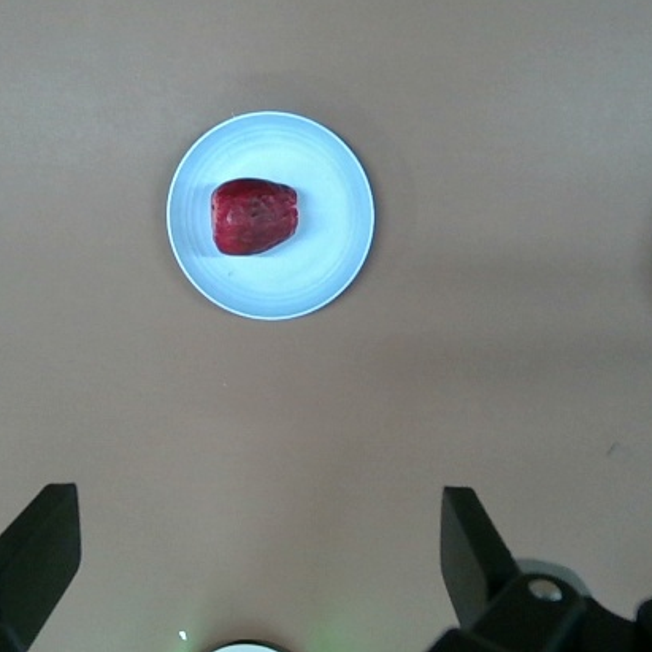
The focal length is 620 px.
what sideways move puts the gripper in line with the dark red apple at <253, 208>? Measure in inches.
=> 1.2in to the left.
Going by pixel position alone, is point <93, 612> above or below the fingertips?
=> Below.
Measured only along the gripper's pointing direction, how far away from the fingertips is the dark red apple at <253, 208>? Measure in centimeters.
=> 39.3cm.
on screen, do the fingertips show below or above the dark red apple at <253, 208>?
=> Below.
